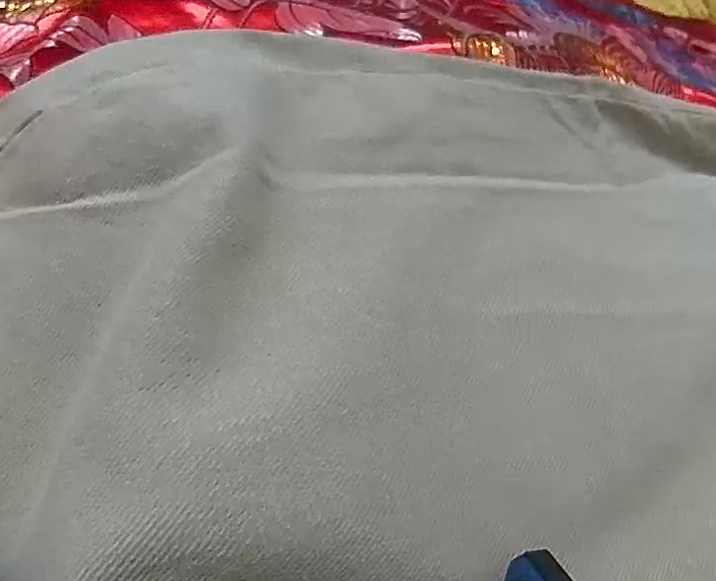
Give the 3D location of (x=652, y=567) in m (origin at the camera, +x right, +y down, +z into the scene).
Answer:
(0.058, 0.049, 0.097)

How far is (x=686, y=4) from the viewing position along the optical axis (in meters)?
1.06

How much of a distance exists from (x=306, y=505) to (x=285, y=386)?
0.02 meters

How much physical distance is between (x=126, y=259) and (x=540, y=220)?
0.11 meters

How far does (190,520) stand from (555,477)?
0.230 feet

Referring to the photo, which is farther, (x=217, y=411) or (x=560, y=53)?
(x=560, y=53)

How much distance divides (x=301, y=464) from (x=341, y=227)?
0.218ft

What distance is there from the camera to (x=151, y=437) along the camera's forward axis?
0.09m

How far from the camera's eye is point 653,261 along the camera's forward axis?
0.17 m

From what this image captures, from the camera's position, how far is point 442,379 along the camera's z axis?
12.0 centimetres

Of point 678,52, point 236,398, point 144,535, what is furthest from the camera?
point 678,52

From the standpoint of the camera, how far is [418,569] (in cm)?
9.2

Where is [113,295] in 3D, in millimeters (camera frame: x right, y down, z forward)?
(-49, 0, 116)

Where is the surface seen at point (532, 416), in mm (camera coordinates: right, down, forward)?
(37, 25, 120)

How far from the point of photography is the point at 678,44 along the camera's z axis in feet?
2.01

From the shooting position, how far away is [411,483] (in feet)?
0.34

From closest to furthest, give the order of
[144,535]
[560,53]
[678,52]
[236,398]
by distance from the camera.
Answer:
[144,535]
[236,398]
[560,53]
[678,52]

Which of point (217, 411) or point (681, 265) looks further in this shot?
point (681, 265)

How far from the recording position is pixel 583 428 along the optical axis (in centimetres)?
12.1

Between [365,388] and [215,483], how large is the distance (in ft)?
0.11

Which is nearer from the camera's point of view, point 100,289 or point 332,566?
point 332,566

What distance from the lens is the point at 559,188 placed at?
0.619 ft

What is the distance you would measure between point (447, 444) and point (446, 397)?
0.01 m
